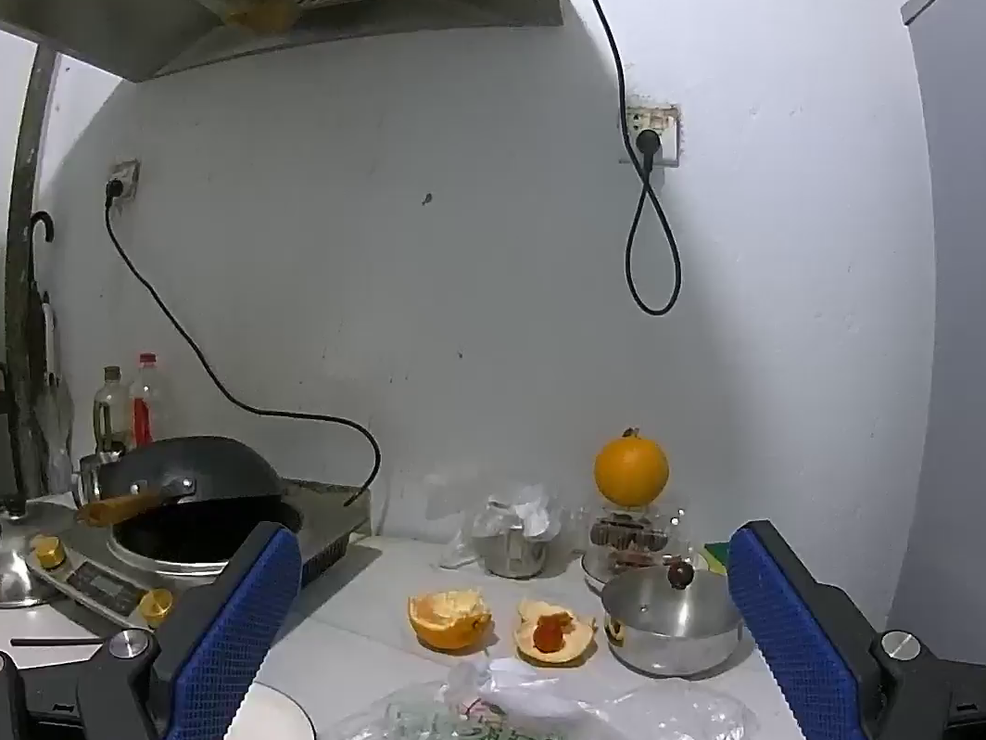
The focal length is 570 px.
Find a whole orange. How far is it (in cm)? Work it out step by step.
Pixel: (632, 470)
Edge pixels: (604, 497), (657, 444)
Apparent size = √((657 - 604)² + (497 - 444)²) = 75 px
Real size ≈ 9.3 cm
Distance from the camera = focal length · real size / apparent size = 570 · 9.3 / 75 = 70.7 cm
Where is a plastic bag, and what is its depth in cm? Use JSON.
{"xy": [678, 738], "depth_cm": 33.7}
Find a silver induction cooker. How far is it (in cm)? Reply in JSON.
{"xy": [112, 579], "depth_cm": 48.1}
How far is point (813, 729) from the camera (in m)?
0.069
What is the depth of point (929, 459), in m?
0.557
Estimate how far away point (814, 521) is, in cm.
79.5
